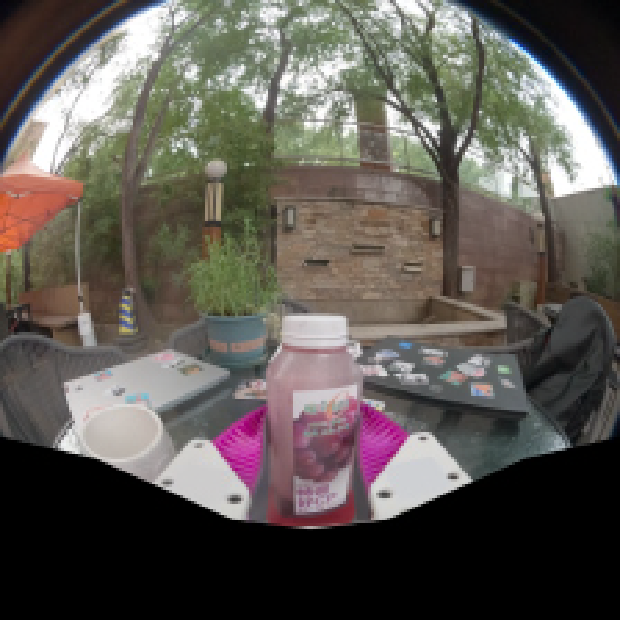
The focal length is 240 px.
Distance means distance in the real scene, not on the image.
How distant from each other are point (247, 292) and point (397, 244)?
3.363 m

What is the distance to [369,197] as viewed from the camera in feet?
10.643

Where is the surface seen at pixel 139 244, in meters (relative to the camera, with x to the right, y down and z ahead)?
(-2.419, -0.897, 2.675)

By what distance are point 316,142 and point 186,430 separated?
3.811m

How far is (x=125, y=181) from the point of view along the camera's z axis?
2051 millimetres

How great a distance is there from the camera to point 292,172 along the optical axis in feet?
9.966

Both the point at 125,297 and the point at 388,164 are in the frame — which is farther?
the point at 388,164

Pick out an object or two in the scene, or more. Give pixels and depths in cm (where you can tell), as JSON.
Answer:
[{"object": "capped pink bottle", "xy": [314, 416]}, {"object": "white cup", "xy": [125, 438], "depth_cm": 15.1}, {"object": "desk", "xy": [471, 416], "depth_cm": 27.9}]

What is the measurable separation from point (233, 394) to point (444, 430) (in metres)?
0.336

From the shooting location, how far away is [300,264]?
3.266 meters

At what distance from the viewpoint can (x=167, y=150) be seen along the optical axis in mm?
2369

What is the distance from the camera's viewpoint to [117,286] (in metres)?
2.648

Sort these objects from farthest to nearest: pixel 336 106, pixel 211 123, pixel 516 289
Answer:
pixel 516 289 → pixel 336 106 → pixel 211 123

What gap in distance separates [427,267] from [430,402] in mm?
3699

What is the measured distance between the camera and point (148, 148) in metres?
2.207

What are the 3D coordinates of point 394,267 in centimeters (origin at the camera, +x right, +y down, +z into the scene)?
(124.3, -62.4, 345.3)

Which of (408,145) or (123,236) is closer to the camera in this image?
(123,236)

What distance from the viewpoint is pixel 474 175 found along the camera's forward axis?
3.184m
